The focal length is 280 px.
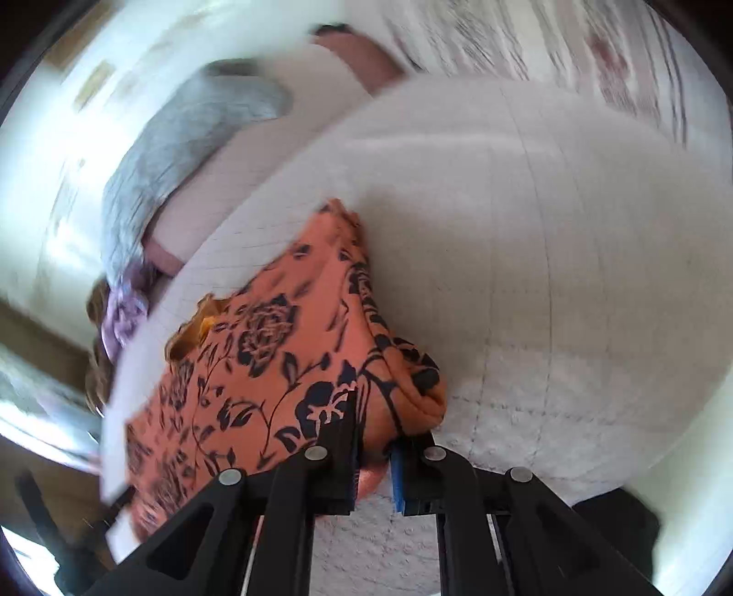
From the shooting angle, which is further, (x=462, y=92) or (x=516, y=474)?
(x=462, y=92)

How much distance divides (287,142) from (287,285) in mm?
493

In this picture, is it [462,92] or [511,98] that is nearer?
[511,98]

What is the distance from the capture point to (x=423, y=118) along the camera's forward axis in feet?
0.953

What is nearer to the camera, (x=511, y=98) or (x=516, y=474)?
(x=516, y=474)

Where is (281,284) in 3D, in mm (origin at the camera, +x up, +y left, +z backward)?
(31, 72, -218)

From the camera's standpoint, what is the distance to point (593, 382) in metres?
0.104

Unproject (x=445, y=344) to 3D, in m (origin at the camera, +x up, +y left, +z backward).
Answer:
(-0.012, -0.042, -0.155)

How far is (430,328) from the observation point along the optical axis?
0.165 metres

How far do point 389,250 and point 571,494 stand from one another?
20.0cm

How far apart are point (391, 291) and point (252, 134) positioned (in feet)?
1.816

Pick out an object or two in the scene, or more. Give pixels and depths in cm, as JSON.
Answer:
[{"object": "cloth", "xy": [284, 366], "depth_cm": 17.0}]

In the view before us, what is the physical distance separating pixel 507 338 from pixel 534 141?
192mm

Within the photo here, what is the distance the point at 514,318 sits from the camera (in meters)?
0.139

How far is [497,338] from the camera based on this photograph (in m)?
0.140

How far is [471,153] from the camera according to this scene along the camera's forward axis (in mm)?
217

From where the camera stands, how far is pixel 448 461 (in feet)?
0.242

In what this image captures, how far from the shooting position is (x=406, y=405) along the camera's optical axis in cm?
9.1
